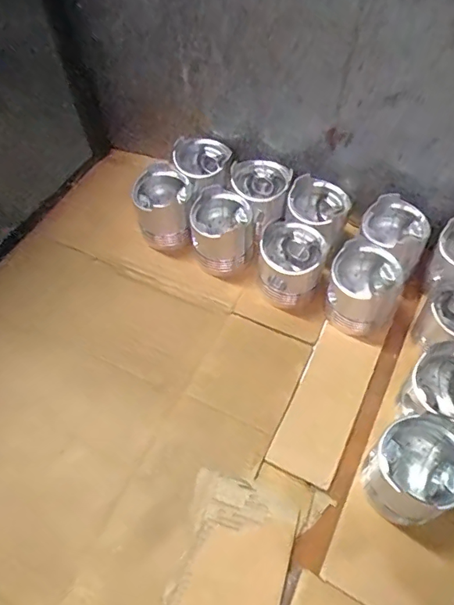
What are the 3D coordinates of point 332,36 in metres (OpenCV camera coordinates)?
(0.119, -0.299, 0.520)

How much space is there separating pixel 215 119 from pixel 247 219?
175mm

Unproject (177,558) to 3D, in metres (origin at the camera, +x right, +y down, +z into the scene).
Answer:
(-0.049, 0.252, 0.458)

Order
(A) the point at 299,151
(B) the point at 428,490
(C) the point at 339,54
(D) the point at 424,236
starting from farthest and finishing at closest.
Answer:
(A) the point at 299,151 > (D) the point at 424,236 > (C) the point at 339,54 > (B) the point at 428,490

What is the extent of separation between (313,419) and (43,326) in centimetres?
37.0

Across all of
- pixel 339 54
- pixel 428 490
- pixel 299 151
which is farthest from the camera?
pixel 299 151

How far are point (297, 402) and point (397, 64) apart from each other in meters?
0.397

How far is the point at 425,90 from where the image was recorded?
0.515m

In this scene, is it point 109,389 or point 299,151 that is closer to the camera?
point 109,389

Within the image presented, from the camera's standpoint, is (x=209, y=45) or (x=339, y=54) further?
(x=209, y=45)

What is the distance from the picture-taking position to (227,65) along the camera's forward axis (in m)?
0.622

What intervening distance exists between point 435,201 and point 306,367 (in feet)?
0.931

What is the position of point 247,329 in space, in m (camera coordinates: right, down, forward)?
(0.028, 0.036, 0.618)

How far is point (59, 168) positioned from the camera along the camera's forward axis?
29.71 inches

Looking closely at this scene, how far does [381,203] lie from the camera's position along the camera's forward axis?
62.2cm

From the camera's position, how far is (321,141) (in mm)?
636

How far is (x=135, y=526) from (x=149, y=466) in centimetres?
6.1

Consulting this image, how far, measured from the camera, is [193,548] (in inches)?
18.17

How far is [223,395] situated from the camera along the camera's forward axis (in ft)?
1.860

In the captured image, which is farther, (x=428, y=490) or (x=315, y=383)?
(x=315, y=383)

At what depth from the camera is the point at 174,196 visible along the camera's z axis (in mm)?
691

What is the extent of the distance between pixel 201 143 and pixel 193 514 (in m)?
0.505

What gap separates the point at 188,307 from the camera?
2.080 ft
